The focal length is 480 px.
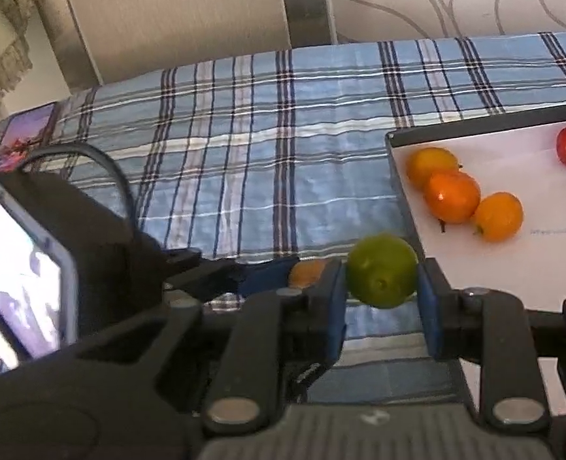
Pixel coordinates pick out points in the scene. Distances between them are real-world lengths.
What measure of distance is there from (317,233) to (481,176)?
130mm

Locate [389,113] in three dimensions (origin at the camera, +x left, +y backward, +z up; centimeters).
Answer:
(-9.6, -42.3, 10.6)

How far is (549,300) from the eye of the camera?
0.263m

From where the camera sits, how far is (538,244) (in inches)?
11.52

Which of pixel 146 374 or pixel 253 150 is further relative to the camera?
pixel 253 150

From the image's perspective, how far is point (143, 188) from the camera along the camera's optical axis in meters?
0.418

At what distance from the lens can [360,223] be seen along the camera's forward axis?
0.344 meters

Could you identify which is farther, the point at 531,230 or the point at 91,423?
the point at 531,230

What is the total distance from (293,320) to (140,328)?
0.030 m

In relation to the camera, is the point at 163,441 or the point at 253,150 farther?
the point at 253,150

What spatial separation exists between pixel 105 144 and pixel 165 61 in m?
0.193

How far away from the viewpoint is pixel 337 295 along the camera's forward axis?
109 mm

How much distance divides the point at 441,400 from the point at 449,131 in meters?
0.200

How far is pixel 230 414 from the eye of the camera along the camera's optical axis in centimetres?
6.2

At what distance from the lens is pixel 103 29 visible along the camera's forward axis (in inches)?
22.89

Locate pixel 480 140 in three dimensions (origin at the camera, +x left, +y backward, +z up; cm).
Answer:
(-15.0, -34.5, 6.7)

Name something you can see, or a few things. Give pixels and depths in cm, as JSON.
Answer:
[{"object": "phone", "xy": [22, 137], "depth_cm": 51.3}]

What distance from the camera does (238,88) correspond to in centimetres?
47.6
